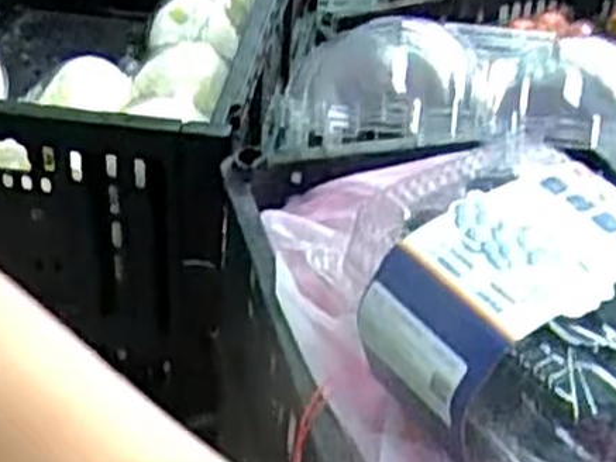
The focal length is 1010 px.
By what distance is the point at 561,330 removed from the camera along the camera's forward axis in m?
0.40

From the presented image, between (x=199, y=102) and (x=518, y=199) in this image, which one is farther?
(x=199, y=102)

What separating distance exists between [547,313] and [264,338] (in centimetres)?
24.9

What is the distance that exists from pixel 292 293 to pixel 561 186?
15.0 cm

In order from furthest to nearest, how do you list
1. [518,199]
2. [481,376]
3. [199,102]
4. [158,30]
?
[158,30] > [199,102] > [518,199] > [481,376]

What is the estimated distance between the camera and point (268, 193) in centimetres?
65.0

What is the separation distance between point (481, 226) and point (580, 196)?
0.05 meters

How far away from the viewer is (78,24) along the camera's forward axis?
131.1 cm

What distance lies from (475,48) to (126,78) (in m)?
0.46

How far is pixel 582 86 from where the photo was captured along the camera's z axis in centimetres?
50.5

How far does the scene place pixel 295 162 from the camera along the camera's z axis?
0.64 m

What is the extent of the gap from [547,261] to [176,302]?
426 millimetres

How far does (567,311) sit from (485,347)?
0.04 meters

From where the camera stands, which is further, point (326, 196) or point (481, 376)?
point (326, 196)

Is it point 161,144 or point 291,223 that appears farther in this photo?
point 161,144

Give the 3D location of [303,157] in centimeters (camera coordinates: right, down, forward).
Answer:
(-0.3, -4.6, 63.4)

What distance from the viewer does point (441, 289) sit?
0.42 meters

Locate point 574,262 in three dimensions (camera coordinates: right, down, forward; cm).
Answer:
(10.8, 1.3, 42.6)

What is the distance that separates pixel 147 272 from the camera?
0.79m

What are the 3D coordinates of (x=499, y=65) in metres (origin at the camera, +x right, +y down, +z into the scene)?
(0.093, -0.081, 0.511)

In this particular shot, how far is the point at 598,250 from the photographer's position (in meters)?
0.43

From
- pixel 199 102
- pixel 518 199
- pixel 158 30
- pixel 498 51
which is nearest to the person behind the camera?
pixel 518 199

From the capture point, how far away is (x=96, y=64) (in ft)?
2.94
